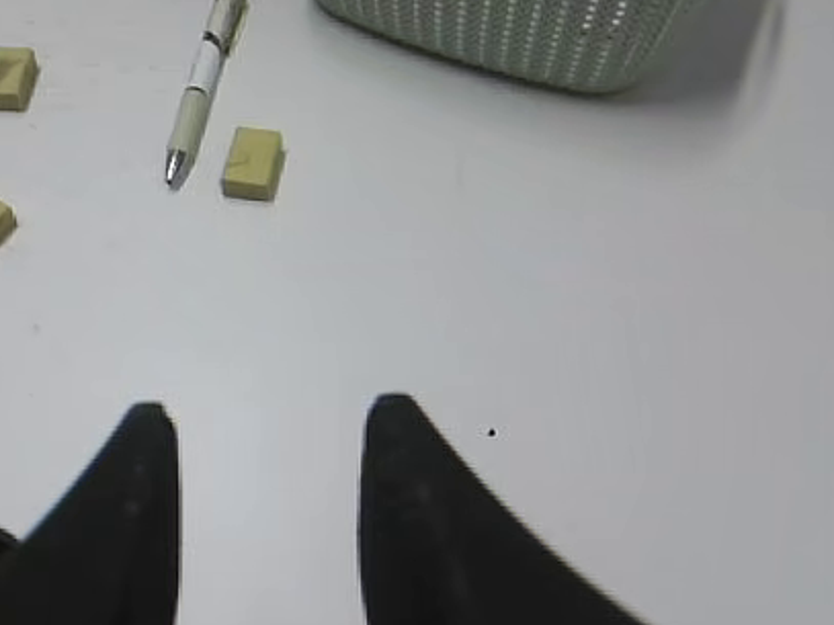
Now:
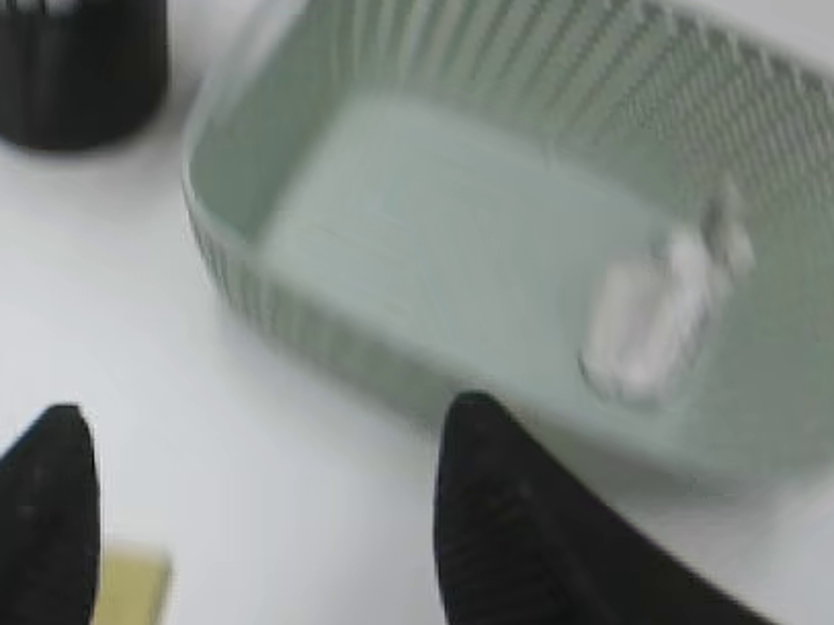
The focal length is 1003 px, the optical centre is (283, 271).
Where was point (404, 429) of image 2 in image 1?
[444, 64]
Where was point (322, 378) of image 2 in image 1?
[384, 41]
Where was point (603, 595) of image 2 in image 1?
on the gripper
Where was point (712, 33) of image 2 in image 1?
out of view
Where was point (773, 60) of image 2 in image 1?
out of view
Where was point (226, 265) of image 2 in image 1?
out of view
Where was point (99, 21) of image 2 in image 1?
out of view
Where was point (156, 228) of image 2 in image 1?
out of view
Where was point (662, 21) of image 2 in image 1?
out of view
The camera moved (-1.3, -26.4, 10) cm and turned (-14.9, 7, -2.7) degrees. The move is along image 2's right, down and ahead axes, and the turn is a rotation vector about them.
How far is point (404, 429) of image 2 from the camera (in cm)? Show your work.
Match in image 1: (444, 64)
Lens distortion: small
Without the rotation = (444, 64) rotated by (14.9, -7, 2.7) degrees = (345, -220)
Parallax in y = -220 − 429 = -649 px
Pixels from centre = -220 − 271 = -491 px
Depth = (focal length × move down − pixels from centre × move ahead) / parallax = (1003 × (-26.4) − (-491) × 10) / (-649) = (-26479.2 − (-4910)) / (-649) = -21569.2 / (-649) = 33.2 cm
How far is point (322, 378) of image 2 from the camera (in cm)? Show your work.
Match in image 1: (384, 41)
Lens distortion: small
Without the rotation = (384, 41) rotated by (14.9, -7, 2.7) degrees = (283, -253)
Parallax in y = -253 − 378 = -631 px
Pixels from centre = -253 − 271 = -524 px
Depth = (focal length × move down − pixels from centre × move ahead) / parallax = (1003 × (-26.4) − (-524) × 10) / (-631) = (-26479.2 − (-5240)) / (-631) = -21239.2 / (-631) = 33.7 cm
